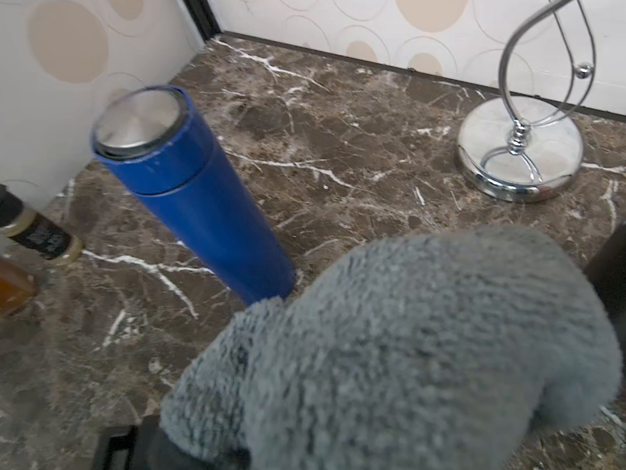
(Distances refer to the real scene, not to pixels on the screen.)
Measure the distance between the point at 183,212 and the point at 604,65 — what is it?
19.88 inches

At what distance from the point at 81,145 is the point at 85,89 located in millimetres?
82

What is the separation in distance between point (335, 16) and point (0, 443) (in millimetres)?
630

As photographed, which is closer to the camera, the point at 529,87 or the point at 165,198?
the point at 165,198

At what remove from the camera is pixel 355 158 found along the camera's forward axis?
471 mm

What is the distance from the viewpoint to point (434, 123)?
0.468 m

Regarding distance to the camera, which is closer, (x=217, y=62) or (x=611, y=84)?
(x=611, y=84)

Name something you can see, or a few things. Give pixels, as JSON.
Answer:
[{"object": "grey cloth", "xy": [399, 360]}]

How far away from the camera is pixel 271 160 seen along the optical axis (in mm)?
505

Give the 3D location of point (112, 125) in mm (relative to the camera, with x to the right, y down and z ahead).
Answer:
(-116, -61, 233)

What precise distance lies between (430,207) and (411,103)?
0.167m

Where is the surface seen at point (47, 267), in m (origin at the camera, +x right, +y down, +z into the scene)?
(-0.321, 0.036, 0.503)

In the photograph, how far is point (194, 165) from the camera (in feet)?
0.785

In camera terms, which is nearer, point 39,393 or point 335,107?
point 39,393

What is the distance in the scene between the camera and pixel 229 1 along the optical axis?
668 millimetres

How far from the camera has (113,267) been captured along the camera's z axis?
0.478 metres

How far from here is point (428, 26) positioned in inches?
19.48

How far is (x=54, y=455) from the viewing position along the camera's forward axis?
1.259 ft
